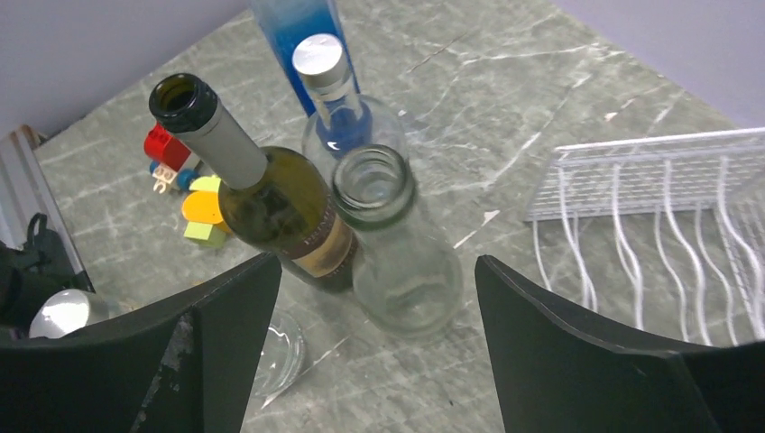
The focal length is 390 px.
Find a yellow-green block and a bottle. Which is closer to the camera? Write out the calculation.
Yellow-green block: at (203, 234), depth: about 44.3 cm
Bottle: at (274, 198), depth: about 24.9 cm
Depths: 24.9 < 44.3
Closer to the camera: bottle
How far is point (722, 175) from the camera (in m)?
0.305
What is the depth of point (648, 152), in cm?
30.9
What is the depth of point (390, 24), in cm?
56.8
